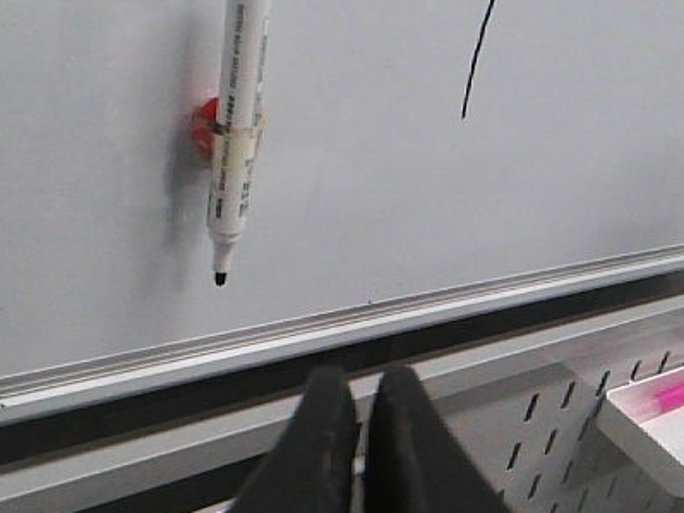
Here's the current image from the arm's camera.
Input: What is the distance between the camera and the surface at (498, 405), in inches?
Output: 22.0 inches
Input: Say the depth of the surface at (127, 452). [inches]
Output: 14.9 inches
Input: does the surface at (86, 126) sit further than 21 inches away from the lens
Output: nope
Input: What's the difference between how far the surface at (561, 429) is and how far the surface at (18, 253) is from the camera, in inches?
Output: 13.1 inches
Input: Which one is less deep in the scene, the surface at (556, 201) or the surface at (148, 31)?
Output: the surface at (148, 31)
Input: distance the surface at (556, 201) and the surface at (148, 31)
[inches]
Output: 10.6 inches
